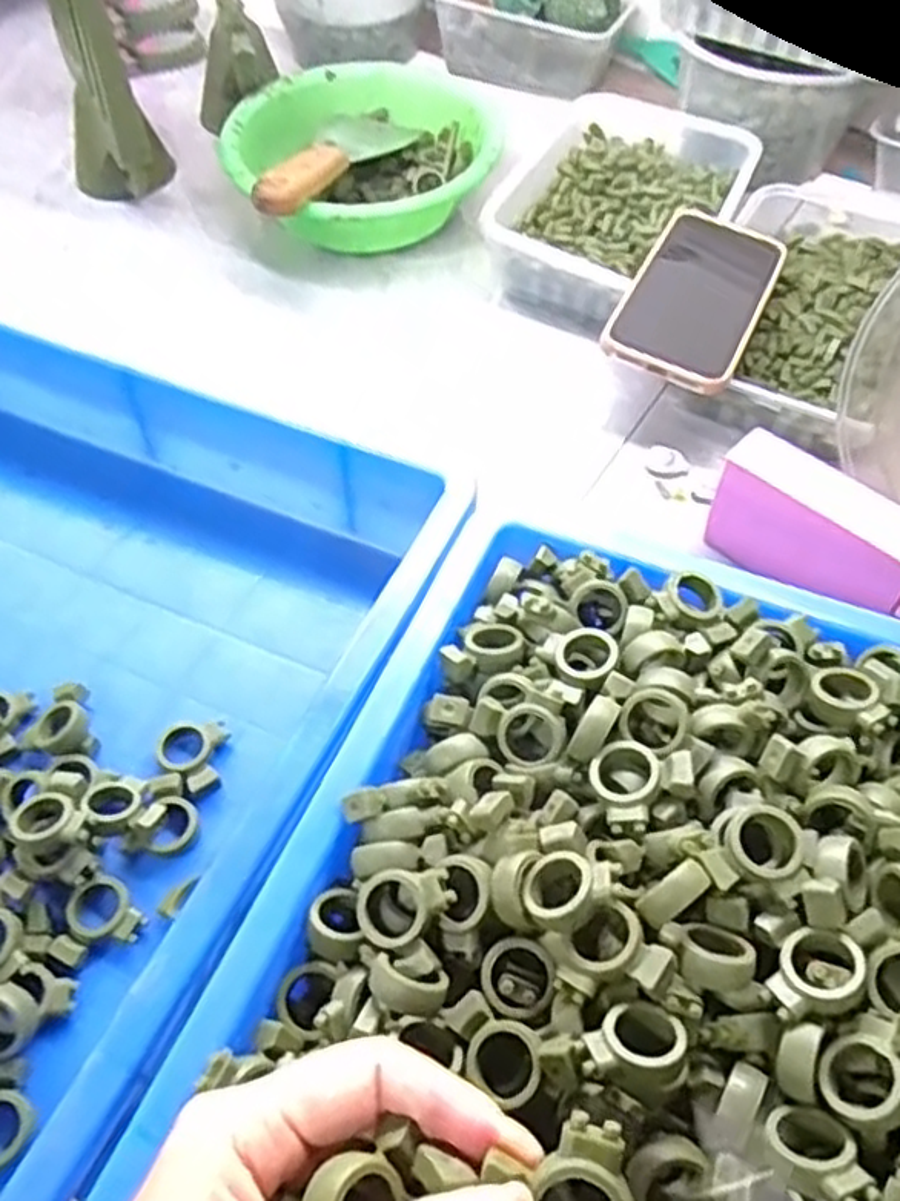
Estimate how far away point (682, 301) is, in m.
0.58
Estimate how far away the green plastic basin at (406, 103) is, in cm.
71.2
